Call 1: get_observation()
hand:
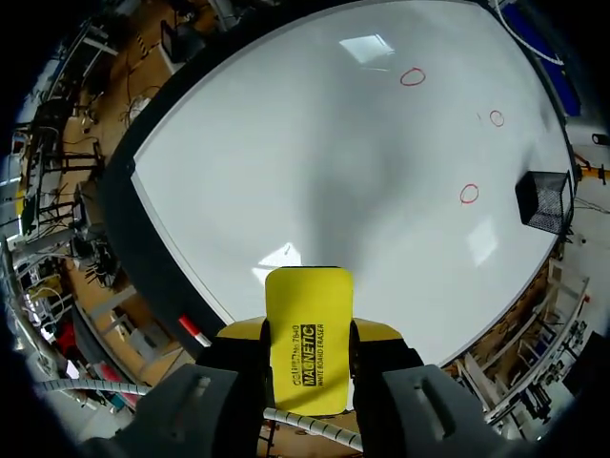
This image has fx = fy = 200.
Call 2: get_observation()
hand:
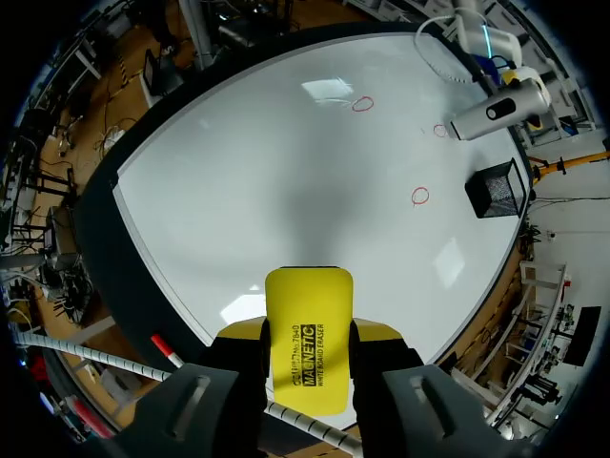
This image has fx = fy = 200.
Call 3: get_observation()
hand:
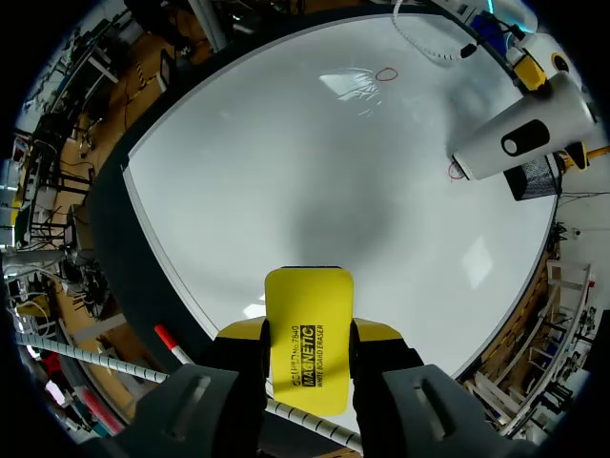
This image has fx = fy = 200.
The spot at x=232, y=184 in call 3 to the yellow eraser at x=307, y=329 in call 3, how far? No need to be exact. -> Approx. 6in
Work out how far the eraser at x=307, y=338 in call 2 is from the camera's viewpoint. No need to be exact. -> Approx. 4in
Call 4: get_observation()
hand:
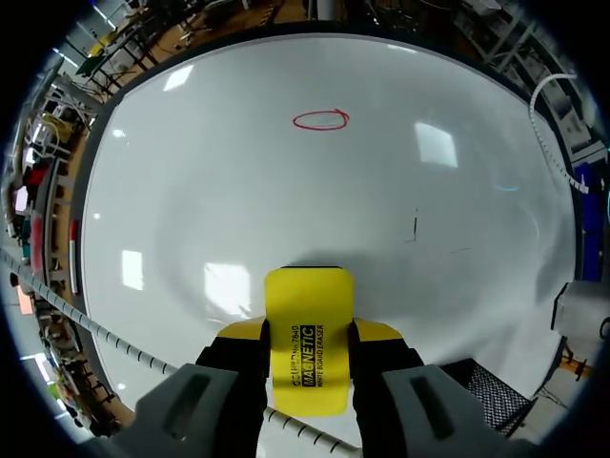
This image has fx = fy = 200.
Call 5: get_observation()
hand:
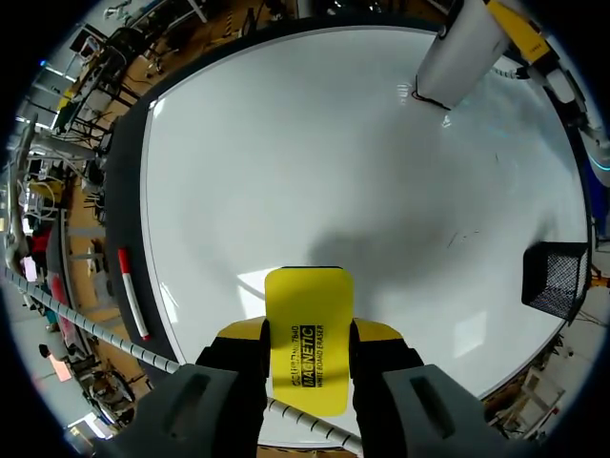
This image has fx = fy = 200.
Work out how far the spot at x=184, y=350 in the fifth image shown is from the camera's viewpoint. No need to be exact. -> Approx. 7in
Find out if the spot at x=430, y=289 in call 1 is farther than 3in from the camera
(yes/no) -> Yes
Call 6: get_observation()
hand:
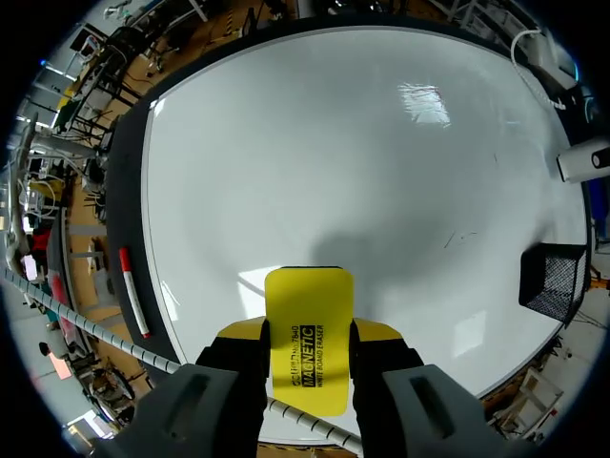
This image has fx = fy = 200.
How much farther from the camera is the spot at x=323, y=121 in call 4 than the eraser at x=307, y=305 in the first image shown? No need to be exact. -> 2in
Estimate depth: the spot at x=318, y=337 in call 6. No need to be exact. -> Approx. 4in
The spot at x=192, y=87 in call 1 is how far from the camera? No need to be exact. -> Approx. 7in
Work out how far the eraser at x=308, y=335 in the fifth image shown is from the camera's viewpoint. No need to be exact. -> Approx. 4in
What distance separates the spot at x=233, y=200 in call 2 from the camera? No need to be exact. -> Approx. 9in
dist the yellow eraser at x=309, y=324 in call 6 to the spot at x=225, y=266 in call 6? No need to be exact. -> Approx. 5in
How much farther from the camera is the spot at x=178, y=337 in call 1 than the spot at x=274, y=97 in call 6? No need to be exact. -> 3in
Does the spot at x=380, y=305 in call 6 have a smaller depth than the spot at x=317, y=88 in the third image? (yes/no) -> Yes
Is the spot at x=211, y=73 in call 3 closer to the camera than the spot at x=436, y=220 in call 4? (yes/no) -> No
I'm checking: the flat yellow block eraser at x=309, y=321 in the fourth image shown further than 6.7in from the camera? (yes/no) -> No
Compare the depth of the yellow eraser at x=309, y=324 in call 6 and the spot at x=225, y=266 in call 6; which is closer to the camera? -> The yellow eraser at x=309, y=324 in call 6
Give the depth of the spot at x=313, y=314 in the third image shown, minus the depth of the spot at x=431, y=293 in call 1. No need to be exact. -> -5in
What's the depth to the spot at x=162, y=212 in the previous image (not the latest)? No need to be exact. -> Approx. 8in
